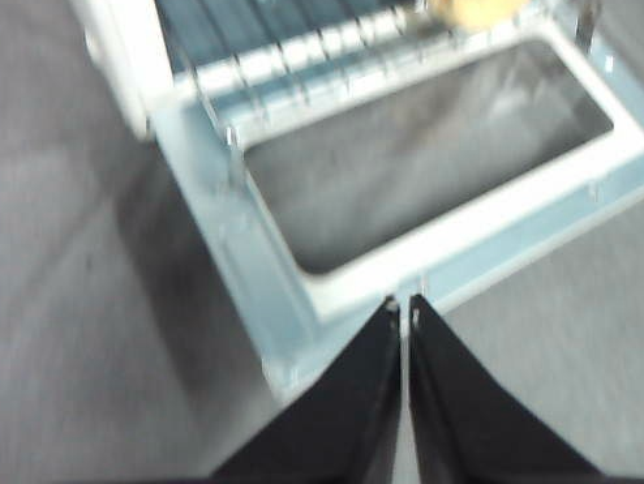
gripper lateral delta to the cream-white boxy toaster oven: Left by 28 mm
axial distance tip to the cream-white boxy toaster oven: 247 mm
